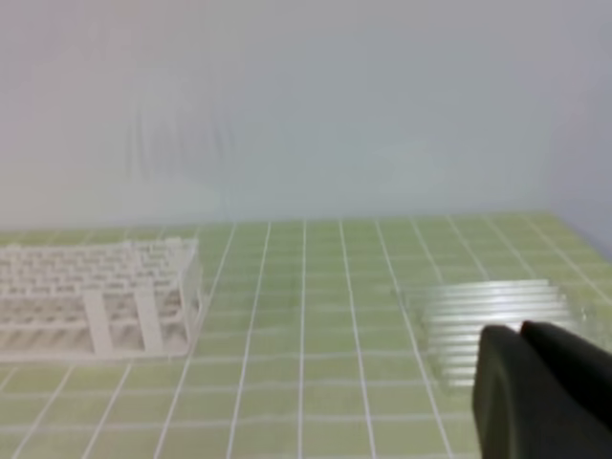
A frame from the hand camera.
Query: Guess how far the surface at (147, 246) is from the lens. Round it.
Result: About 0.54m.
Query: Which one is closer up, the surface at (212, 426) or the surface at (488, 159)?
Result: The surface at (212, 426) is the nearer one.
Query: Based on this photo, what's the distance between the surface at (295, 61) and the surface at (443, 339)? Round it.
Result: It comes to 0.39m.
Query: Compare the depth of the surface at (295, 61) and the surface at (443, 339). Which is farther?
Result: The surface at (295, 61).
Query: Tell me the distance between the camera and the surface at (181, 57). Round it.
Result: Somewhere near 0.71m.
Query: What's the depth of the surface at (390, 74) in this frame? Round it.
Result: It's about 0.71m away.
